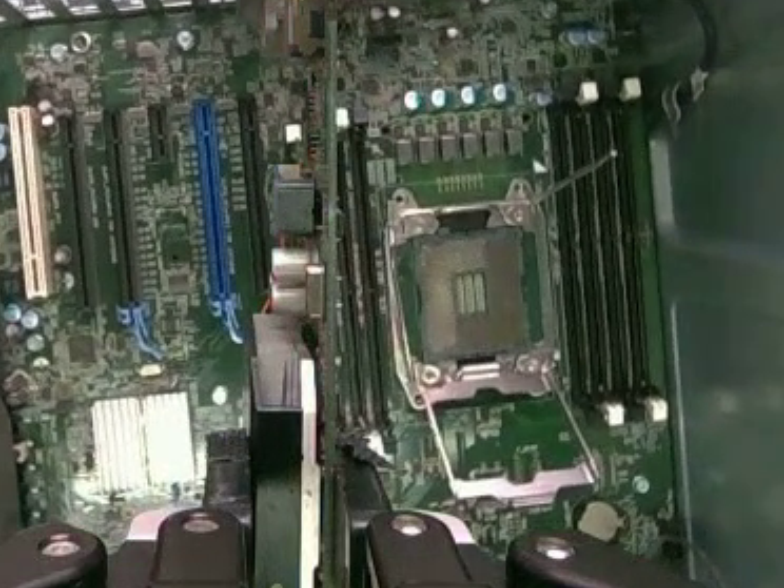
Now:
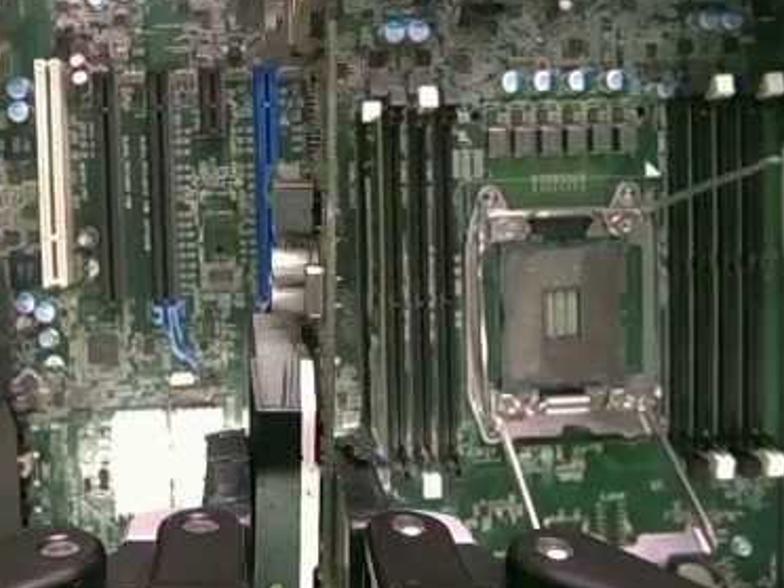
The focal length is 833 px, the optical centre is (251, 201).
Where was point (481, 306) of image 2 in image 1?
[400, 292]
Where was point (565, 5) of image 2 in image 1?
[453, 32]
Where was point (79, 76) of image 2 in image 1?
[47, 119]
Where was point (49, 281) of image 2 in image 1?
[32, 293]
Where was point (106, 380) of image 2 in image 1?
[86, 375]
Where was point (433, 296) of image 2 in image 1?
[359, 285]
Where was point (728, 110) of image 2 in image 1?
[597, 112]
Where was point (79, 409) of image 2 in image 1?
[64, 401]
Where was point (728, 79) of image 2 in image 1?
[592, 86]
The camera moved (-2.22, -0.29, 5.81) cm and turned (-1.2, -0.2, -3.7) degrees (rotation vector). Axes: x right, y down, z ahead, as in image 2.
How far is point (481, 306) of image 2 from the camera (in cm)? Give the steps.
Same point in image 1: (400, 292)
Lens distortion: small
Corrected for the turn = (400, 292) rotated by (1.2, 0.2, 3.7) degrees = (397, 284)
Parallax in x = 397 - 481 = -84 px
Pixels from centre = 397 - 251 = 146 px
Depth = (focal length * move right - pixels from centre * move ahead) / parallax = (833 * (-2.22) - 146 * 5.81) / (-84) = (-1849.26 - 848.26) / (-84) = -2697.52 / (-84) = 32.1 cm
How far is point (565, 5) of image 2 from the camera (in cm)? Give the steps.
Same point in image 1: (453, 32)
Lens distortion: small
Corrected for the turn = (453, 32) rotated by (1.2, 0.2, 3.7) degrees = (468, 27)
Parallax in x = 468 - 565 = -97 px
Pixels from centre = 468 - 251 = 217 px
Depth = (focal length * move right - pixels from centre * move ahead) / parallax = (833 * (-2.22) - 217 * 5.81) / (-97) = (-1849.26 - 1260.77) / (-97) = -3110.03 / (-97) = 32.1 cm
